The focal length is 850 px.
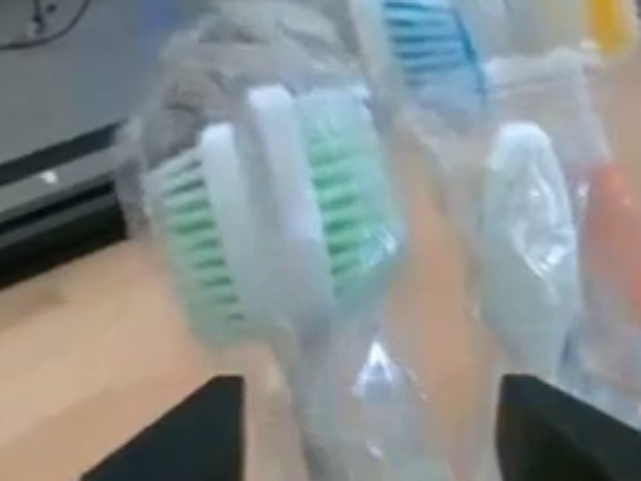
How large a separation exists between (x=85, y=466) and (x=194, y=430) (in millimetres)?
189

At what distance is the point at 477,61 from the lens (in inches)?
4.83

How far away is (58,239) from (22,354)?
0.049m

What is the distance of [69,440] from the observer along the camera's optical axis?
26.6 centimetres

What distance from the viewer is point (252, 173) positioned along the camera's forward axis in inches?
4.19

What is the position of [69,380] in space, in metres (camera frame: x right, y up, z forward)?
(-0.085, -0.047, 0.283)

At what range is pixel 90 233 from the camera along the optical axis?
0.323 meters

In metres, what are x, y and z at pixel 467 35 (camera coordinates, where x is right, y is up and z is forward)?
(0.021, 0.029, 0.121)

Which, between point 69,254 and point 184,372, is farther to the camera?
point 69,254

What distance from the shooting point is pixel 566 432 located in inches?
3.41

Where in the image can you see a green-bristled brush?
[281, 228]

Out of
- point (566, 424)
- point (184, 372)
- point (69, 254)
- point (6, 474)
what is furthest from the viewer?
point (69, 254)

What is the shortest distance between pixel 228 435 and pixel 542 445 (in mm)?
33

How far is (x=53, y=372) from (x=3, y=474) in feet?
0.129

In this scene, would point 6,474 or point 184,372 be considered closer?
point 6,474

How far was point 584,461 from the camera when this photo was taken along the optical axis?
0.081 metres

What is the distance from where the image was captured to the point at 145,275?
0.315 meters

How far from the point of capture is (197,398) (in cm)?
9.7
